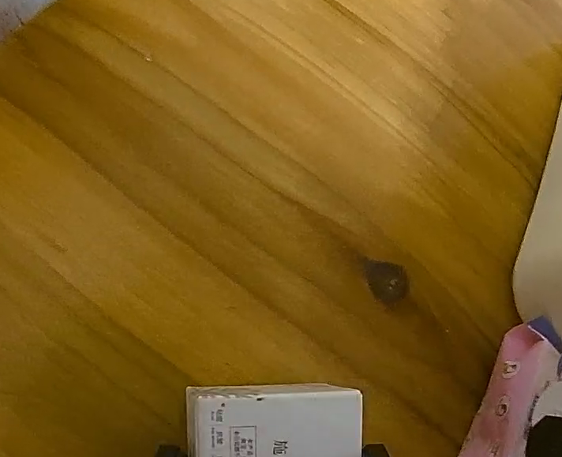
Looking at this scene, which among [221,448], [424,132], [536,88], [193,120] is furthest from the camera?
[536,88]

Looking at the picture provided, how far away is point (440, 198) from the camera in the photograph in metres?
0.174

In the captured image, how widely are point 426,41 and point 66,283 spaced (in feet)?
0.564

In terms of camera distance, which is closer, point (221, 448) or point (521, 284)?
point (221, 448)

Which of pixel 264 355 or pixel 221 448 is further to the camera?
pixel 264 355

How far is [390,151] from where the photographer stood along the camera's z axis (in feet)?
0.569

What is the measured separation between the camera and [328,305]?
0.493 ft

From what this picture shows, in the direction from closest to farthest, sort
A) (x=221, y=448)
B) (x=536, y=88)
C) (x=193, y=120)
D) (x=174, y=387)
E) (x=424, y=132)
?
(x=221, y=448)
(x=174, y=387)
(x=193, y=120)
(x=424, y=132)
(x=536, y=88)

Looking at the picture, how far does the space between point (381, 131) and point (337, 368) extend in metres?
0.087

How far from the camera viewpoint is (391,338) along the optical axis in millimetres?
154

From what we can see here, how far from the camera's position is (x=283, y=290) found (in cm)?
14.8

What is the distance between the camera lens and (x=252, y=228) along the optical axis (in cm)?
15.0

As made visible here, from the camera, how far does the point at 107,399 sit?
12.4cm

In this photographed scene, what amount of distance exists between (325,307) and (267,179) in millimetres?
45

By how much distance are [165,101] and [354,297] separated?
8.9 centimetres

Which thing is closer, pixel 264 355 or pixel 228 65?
pixel 264 355

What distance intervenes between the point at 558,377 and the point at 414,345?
59 millimetres

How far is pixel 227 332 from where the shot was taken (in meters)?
0.139

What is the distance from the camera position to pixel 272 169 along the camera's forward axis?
0.158 meters

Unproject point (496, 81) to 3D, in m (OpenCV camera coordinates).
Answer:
(0.098, -0.072, 0.204)

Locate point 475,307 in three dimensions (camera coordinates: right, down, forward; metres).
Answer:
(0.072, 0.026, 0.167)

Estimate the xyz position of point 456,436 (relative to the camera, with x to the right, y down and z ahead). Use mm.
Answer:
(63, 70, 151)

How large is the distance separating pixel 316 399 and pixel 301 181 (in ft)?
0.255
